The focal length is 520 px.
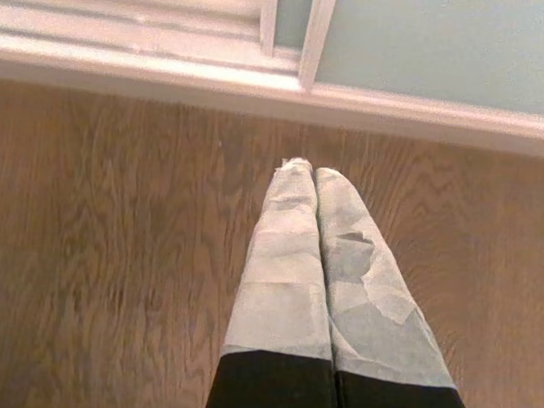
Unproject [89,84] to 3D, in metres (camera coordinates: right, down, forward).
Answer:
(-0.237, -0.154, 0.670)

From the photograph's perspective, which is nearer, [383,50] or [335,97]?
[383,50]

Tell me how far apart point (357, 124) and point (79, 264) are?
39.3 centimetres

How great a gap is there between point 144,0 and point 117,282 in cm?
34.7

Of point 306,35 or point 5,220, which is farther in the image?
point 5,220

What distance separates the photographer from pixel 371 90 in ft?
1.994

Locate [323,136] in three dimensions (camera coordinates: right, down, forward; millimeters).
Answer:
(67, -89, 687)

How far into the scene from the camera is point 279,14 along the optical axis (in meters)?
0.546

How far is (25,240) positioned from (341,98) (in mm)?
420

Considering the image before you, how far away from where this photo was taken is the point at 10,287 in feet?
2.015

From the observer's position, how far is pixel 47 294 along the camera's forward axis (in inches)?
24.22

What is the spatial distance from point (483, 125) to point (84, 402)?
57.6 cm

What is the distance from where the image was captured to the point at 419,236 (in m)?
0.666

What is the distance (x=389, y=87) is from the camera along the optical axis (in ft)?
1.952

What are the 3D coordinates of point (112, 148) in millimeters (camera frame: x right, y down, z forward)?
(-206, -71, 664)

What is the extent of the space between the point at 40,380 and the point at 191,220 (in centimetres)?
25.5

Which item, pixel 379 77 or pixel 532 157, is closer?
pixel 379 77

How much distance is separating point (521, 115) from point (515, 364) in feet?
0.992

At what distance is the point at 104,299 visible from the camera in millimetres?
618

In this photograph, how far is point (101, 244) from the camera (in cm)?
63.4

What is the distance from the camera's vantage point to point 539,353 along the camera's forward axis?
0.644 meters
